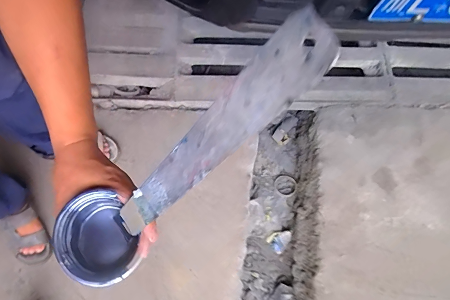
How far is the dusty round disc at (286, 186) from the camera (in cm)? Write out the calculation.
Edge pixels: (273, 184), (296, 184)
Real size ≈ 8.8 cm
Apparent size = 296 − 273 = 23 px
Focal length ≈ 320 px
Distance = focal length × real size / apparent size = 320 × 8.8 / 23 = 122.4 cm
